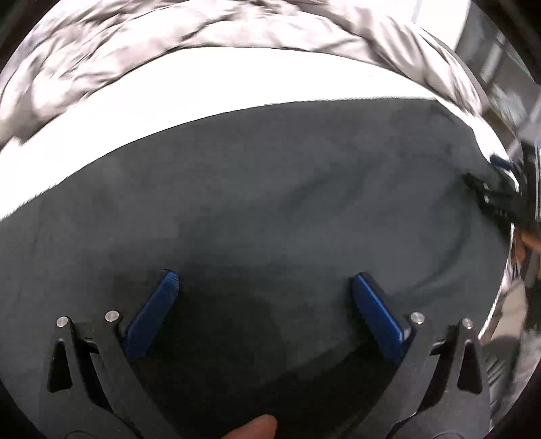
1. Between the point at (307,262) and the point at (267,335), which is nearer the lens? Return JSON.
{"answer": "point at (267,335)"}
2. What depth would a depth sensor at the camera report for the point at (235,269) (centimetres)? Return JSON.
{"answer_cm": 12.9}
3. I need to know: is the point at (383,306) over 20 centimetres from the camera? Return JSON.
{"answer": false}
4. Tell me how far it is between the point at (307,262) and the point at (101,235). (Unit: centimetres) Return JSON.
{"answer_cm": 16.7}
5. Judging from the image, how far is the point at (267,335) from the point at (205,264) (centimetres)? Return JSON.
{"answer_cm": 6.0}
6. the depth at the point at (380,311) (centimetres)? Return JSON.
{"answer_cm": 7.7}
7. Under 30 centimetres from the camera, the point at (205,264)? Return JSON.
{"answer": true}
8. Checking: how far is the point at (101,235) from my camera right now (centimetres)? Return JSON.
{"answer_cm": 13.6}
